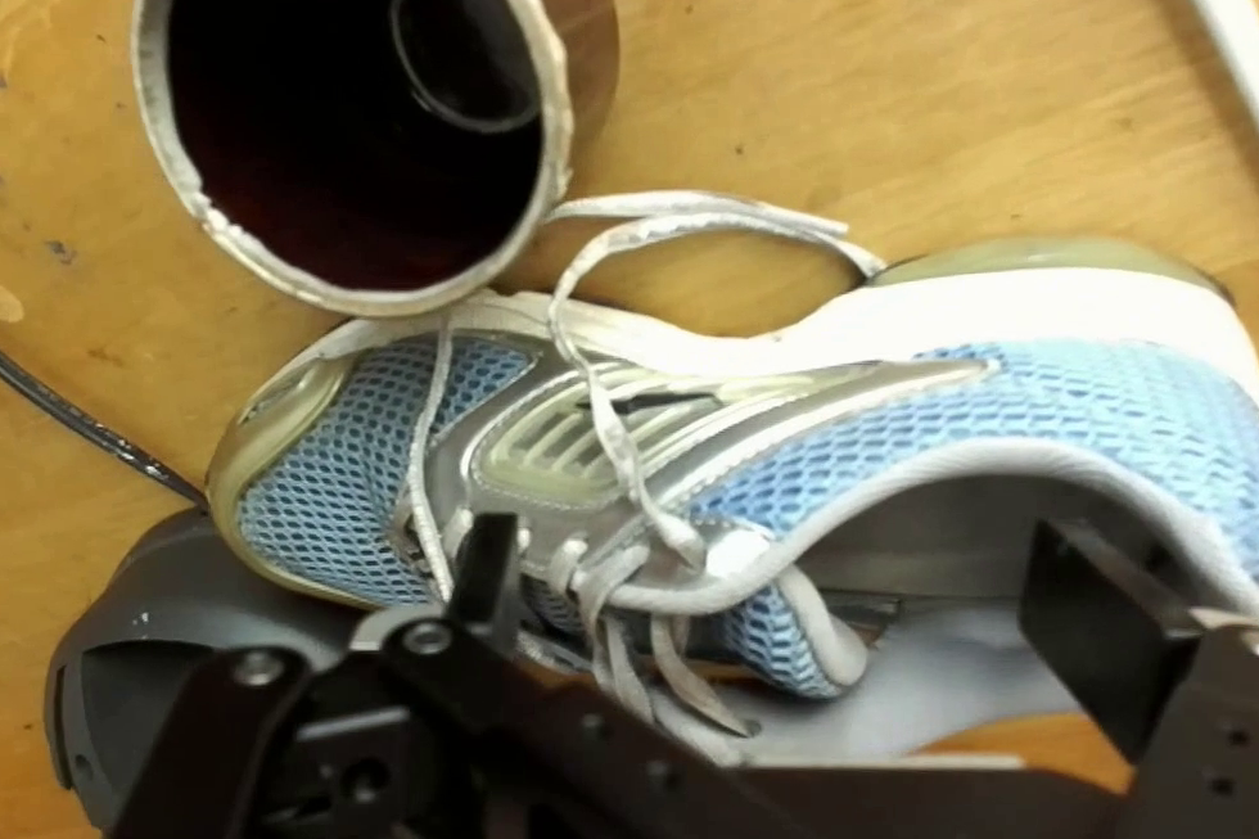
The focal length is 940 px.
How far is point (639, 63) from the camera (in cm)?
22.5
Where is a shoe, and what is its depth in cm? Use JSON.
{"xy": [781, 491], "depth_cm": 16.9}
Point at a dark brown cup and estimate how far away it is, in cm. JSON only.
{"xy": [370, 112], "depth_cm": 22.0}
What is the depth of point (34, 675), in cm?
42.0
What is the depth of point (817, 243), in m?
0.239
